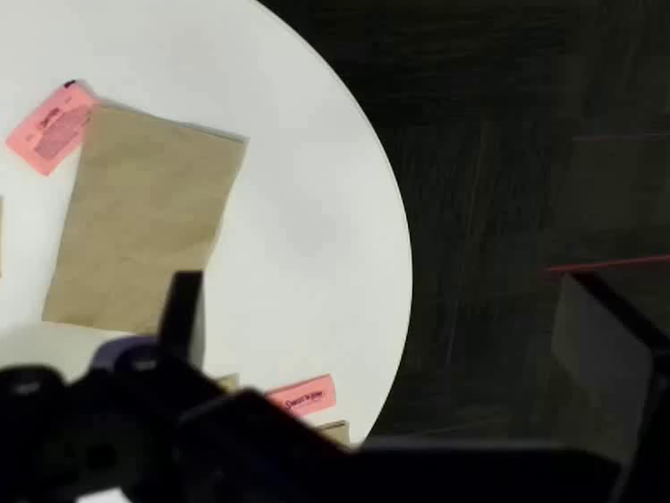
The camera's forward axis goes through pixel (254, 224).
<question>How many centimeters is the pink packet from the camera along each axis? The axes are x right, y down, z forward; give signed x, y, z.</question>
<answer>(-13.2, -6.0, 42.6)</answer>
